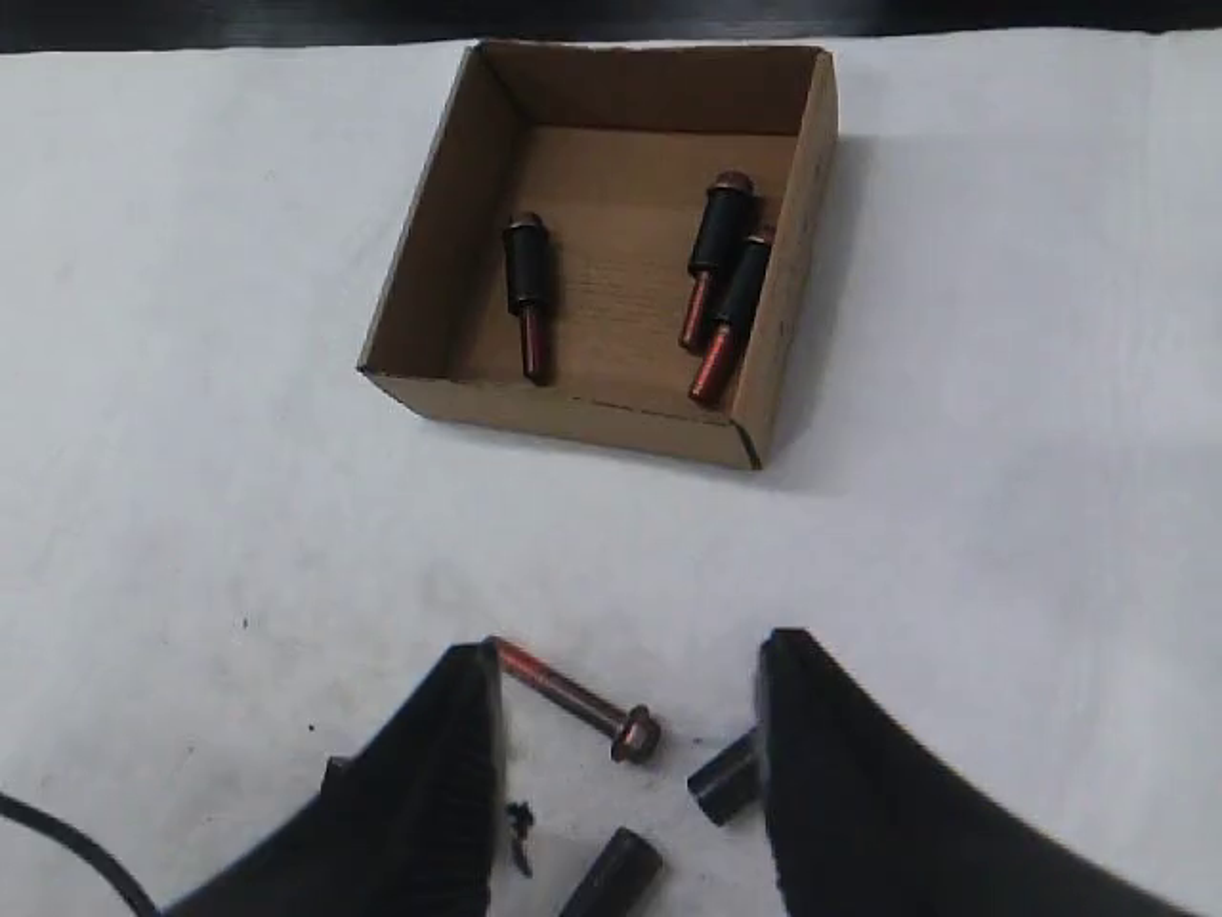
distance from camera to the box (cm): 40.3
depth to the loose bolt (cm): 33.2
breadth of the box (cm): 15.4
